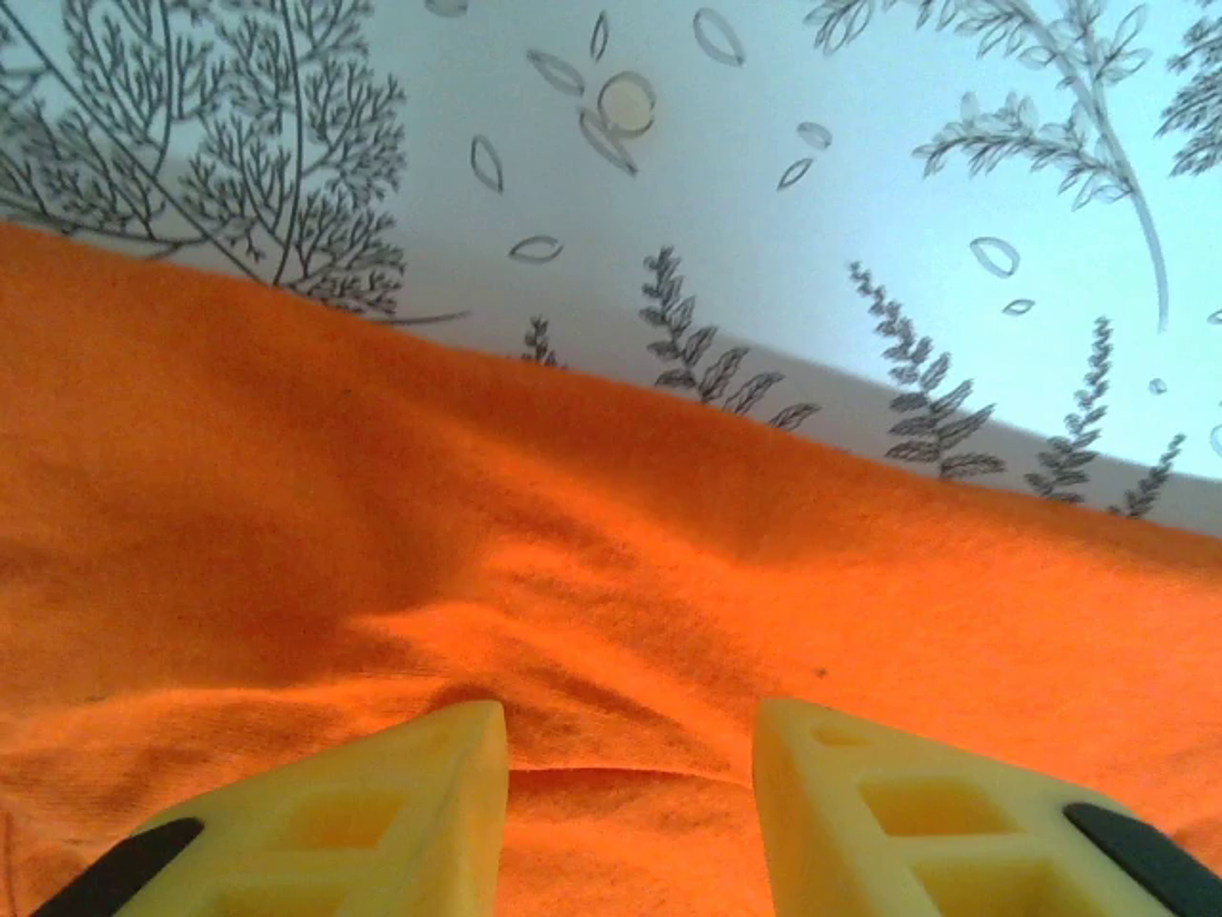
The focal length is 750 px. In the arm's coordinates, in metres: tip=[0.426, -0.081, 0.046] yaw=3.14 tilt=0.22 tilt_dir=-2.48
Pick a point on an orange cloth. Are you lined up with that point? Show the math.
Orange cloth: at (298, 526)
Going straight down, the gripper lands at: (605, 639)
Offset right in the image ≈ -0.043 m
Offset up in the image ≈ 0.022 m
Image right, in the arm's axes = (cos(yaw), sin(yaw)) = (cos(3.14), sin(3.14)) = (-1.000, 0.002)
Image up, in the arm's axes = (-sin(yaw), cos(yaw)) = (-0.002, -1.000)
Move = offset right × image right + offset up × image up = -0.043 × (-1.000, 0.002) + 0.022 × (-0.002, -1.000) = (0.043, -0.022) m
Goal = tip + move = (0.426, -0.081) + (0.043, -0.022) = (0.469, -0.103) m
Length of the move = √(0.043² + (-0.022)²) = 0.048 m
Lined up (within 0.02 m)? 0.048 ≥ 0.02, so no
